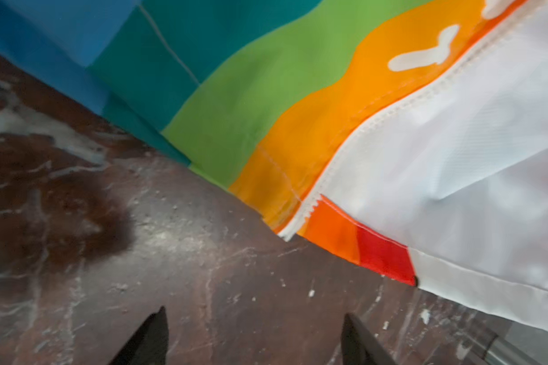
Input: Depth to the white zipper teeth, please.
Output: Somewhere near 14 cm.
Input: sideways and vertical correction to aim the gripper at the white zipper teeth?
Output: Translate 8 cm right and 5 cm up.
